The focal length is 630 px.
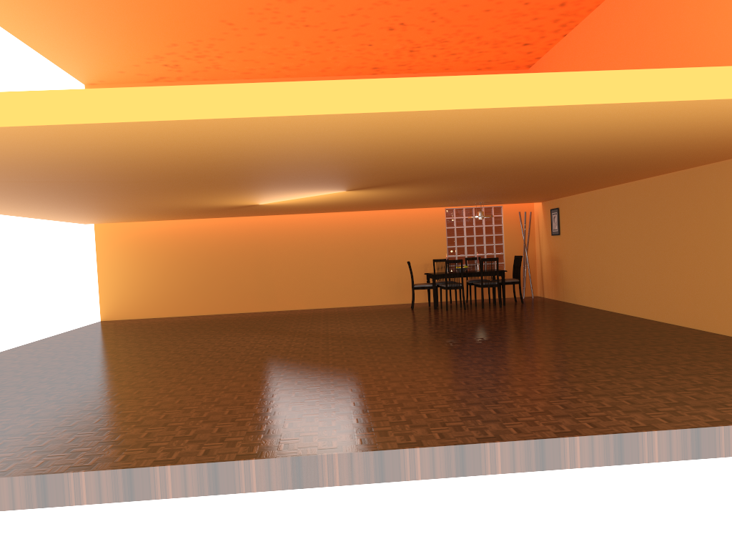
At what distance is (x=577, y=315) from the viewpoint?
8.53 m

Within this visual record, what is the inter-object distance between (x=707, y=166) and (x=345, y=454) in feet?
17.0

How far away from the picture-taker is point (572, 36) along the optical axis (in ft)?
31.5

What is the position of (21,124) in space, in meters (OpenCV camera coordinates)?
(-1.67, -0.73, 3.07)

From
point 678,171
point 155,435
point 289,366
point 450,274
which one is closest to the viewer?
point 155,435

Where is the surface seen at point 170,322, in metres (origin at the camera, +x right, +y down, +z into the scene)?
(-3.25, 0.79, 10.54)

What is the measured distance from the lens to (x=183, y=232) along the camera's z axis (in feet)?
37.4

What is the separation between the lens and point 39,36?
28.7 ft

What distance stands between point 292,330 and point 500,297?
3816mm

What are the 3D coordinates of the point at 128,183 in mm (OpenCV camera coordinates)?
(-2070, -794, 5521)

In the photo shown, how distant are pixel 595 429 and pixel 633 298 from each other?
5238 millimetres

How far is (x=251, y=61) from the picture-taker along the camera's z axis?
10.3 m

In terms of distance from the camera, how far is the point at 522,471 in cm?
329

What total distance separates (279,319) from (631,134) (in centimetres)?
683

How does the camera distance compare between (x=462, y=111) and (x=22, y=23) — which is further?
(x=22, y=23)

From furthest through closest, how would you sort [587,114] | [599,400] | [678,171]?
1. [678,171]
2. [599,400]
3. [587,114]

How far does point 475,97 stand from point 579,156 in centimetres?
239

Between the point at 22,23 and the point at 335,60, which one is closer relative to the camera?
the point at 22,23

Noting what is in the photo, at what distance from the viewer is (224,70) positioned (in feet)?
35.3

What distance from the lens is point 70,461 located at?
131 inches

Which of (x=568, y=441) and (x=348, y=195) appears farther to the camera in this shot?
(x=348, y=195)

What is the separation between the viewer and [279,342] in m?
7.39

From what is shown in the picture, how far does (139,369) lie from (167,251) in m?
5.69
